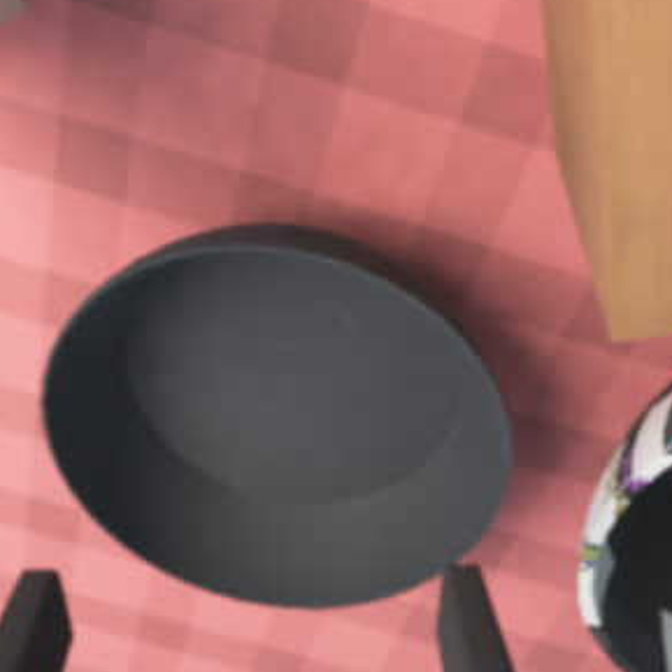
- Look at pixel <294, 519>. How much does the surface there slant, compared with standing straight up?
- 27°
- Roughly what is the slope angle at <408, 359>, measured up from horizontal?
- 0°
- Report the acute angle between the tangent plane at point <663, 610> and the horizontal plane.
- 66°
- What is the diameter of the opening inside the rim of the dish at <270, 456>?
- 13.2 cm
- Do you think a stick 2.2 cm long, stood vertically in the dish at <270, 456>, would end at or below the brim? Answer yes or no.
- yes
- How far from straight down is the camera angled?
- 34°
